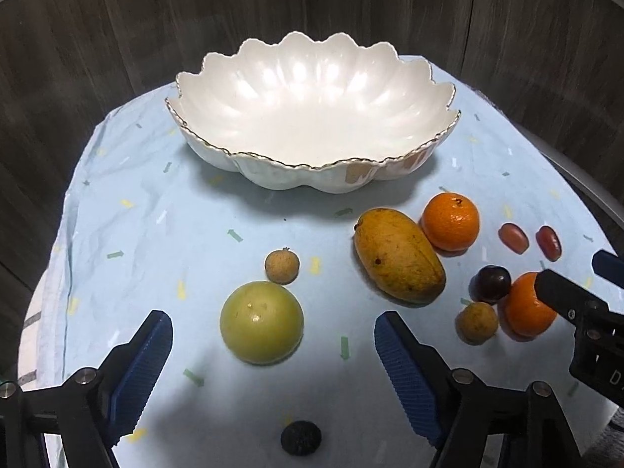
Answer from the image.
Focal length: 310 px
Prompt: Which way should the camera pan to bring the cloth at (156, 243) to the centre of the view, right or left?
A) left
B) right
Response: A

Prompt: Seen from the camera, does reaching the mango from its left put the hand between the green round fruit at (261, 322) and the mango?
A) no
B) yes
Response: B

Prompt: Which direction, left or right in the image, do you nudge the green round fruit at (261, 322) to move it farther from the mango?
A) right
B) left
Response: B

